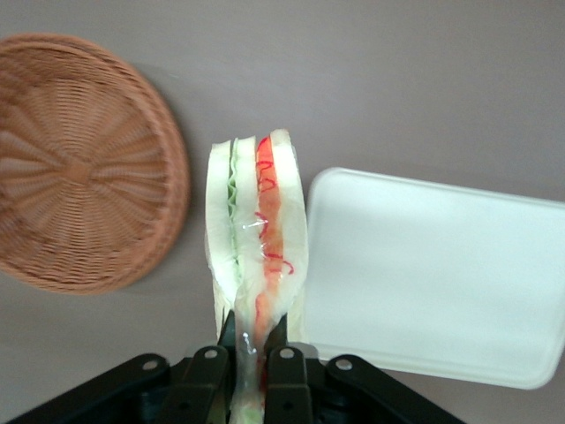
The image puts the sandwich seen at (256,238) at a depth of 158 millimetres.
The real-world distance between the basket seen at (79,169) and the spot at (479,68) is approximately 500 millimetres.
In the real scene, the tray seen at (432,273) and the sandwich seen at (256,238) are separated by 372 millimetres, point to point.
Seen from the camera, the spot at (237,314) lies at a depth of 145 millimetres.
The scene depth at the tray seen at (432,273) is 457 millimetres.
In camera coordinates, the basket seen at (79,169) has a depth of 423 millimetres.
